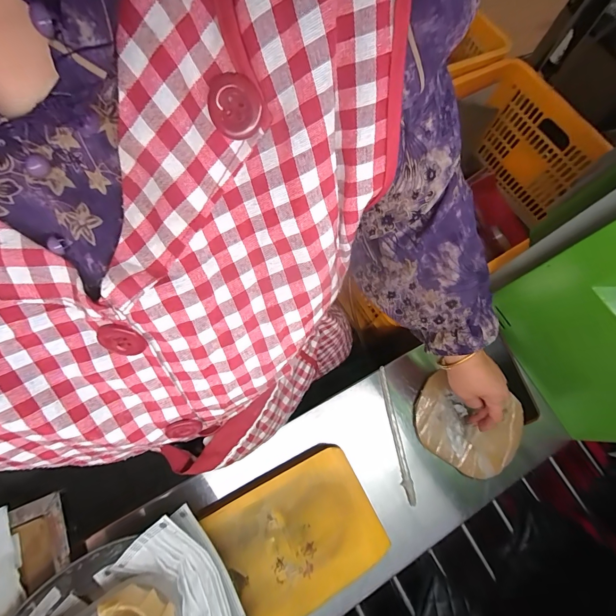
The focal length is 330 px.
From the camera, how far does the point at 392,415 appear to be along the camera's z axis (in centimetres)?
50.4

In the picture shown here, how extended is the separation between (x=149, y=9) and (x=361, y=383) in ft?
1.580

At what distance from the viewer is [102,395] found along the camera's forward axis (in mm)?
189

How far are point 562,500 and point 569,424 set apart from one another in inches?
5.15

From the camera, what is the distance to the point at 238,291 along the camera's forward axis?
17.6cm

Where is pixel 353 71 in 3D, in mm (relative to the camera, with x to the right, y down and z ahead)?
(19, -99, 138)

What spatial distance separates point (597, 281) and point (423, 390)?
0.259 metres

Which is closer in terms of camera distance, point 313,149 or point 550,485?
point 313,149

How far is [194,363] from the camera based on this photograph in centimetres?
18.4

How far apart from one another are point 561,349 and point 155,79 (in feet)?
1.859

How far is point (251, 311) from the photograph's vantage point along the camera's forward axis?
18.3 cm

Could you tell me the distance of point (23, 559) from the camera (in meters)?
0.399

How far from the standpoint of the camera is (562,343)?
46.6 cm

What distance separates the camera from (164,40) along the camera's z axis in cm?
12.4

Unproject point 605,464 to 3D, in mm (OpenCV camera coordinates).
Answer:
(481, 254, 534)

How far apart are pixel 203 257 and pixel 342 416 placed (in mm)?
410

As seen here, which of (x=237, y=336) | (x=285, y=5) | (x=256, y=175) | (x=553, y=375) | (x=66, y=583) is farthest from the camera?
(x=553, y=375)

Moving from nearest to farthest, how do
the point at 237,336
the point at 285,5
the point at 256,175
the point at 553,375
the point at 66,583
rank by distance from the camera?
1. the point at 285,5
2. the point at 256,175
3. the point at 237,336
4. the point at 66,583
5. the point at 553,375

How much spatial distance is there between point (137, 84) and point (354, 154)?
0.309ft

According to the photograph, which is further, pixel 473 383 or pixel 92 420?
pixel 473 383

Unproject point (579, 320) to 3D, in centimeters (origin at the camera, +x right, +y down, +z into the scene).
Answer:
(35.2, 1.6, 42.8)

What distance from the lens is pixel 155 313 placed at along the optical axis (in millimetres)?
162

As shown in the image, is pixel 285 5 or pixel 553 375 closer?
pixel 285 5
